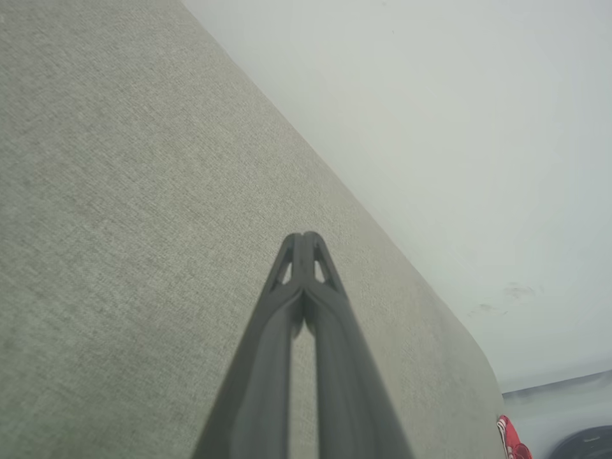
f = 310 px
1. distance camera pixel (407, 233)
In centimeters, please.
73.8
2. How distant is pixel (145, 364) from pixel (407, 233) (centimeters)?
66.9
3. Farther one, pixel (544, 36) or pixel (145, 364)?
pixel (544, 36)
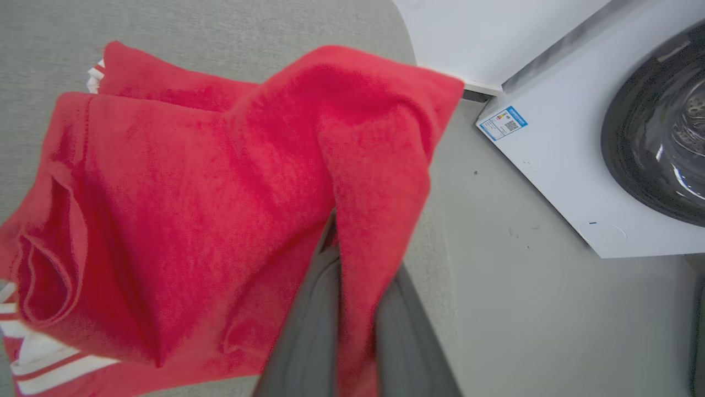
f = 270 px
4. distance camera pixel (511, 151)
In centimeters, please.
77.6
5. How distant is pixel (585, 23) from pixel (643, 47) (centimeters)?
12.7
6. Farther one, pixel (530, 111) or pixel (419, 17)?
pixel (530, 111)
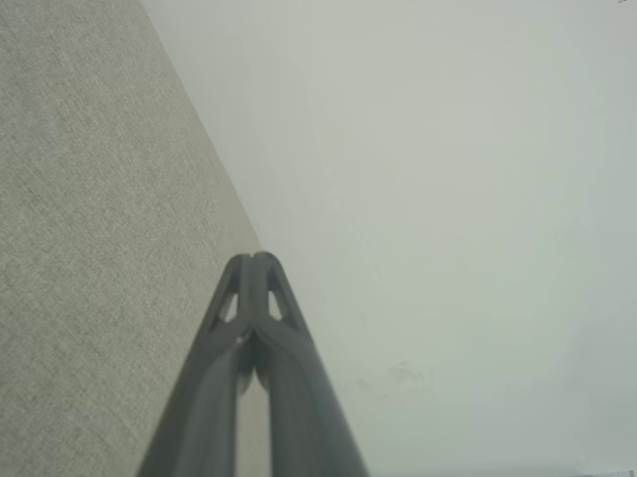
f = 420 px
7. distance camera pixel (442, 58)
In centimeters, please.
56.6
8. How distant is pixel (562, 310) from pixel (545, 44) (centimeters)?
49.0
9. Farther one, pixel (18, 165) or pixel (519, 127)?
pixel (519, 127)
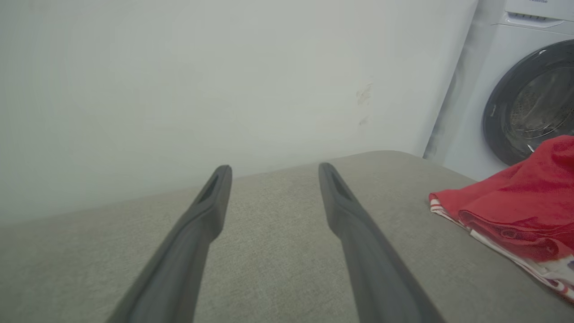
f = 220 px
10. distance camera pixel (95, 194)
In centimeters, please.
41.7
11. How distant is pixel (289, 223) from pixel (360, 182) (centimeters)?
17.1
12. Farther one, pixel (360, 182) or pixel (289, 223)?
pixel (360, 182)
